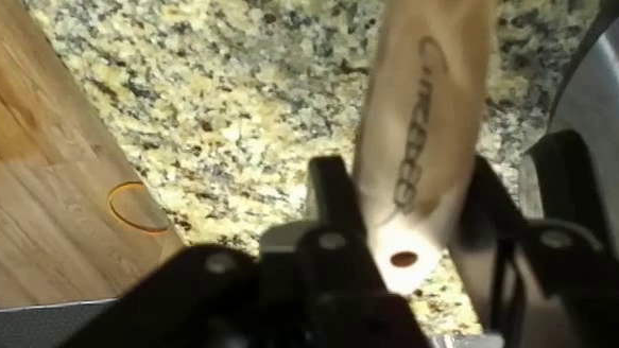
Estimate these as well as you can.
how far between the spot at (294,38) and the spot at (411,136)
In m, please. Format: JSON Answer: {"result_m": 0.19}
how far between the spot at (430,214) and the spot at (204,320)
In m, please. Format: JSON Answer: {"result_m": 0.06}
how far between the spot at (493,256) and the spot at (170,145)
In m, please. Format: JSON Answer: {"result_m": 0.27}
Say which is more distant from the camera: the spot at (204,320) or the spot at (430,214). Format: JSON Answer: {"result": "spot at (430,214)"}
What's farther from the viewpoint: the spot at (493,256) or the spot at (294,38)? Format: JSON Answer: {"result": "spot at (294,38)"}
Please report how much more distance separates the camera from the spot at (600,4) than from the spot at (411,136). In m, please. Format: JSON Answer: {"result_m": 0.15}
So how far away from us is the spot at (170,145) in this picture? In m, please. Format: JSON Answer: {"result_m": 0.39}
